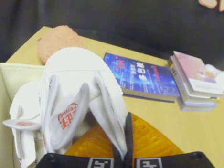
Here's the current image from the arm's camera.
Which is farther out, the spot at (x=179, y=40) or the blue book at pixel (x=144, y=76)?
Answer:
spot at (x=179, y=40)
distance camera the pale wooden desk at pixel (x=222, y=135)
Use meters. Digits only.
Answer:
0.428
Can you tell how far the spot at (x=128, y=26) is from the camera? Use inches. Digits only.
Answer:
27.7
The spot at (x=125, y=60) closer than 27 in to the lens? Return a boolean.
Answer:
true
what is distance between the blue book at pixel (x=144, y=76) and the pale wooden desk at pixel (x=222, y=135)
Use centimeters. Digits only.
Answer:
38.8
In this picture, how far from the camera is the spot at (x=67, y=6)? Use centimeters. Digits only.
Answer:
63.2
